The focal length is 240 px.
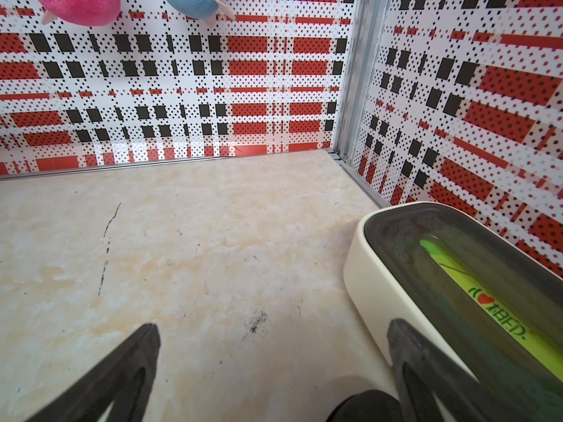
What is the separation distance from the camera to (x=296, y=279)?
26.0 centimetres

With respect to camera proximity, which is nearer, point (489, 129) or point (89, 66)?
point (489, 129)

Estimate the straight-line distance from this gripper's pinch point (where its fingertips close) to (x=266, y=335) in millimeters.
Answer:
129

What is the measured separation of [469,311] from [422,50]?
317 millimetres

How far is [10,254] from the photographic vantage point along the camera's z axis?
259 mm

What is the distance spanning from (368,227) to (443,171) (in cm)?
17.7

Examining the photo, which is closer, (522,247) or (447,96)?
(522,247)

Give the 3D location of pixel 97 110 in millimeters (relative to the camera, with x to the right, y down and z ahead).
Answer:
(-319, -161, 390)

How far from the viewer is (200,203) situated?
35.8 centimetres

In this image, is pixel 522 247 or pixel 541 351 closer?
pixel 541 351

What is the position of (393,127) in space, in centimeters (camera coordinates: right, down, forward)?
(18.0, -12.6, 38.9)

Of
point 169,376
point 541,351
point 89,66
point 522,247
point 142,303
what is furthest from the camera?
point 89,66

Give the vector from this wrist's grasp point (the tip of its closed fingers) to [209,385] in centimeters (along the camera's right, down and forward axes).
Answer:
(-5.2, 7.6, 8.5)

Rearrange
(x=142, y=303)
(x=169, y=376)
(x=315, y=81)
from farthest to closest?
1. (x=315, y=81)
2. (x=142, y=303)
3. (x=169, y=376)

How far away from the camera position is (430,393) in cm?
8.1

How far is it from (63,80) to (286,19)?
0.371 meters

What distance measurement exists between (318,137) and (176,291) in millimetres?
405

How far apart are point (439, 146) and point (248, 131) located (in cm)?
32.1

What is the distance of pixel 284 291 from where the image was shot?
0.247m

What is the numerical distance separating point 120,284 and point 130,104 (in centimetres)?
30.7

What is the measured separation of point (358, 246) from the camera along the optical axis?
0.212 m

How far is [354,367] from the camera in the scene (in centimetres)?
19.7

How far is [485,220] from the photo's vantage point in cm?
28.1

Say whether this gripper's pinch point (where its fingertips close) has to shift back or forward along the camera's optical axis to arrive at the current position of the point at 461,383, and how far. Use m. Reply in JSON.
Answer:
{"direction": "back", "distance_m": 0.028}

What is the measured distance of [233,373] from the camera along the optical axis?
188 mm

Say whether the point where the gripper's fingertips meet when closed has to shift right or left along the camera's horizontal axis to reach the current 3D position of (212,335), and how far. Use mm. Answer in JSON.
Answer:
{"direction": "left", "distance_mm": 58}

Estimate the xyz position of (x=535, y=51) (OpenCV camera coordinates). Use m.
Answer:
(0.229, -0.135, 0.222)
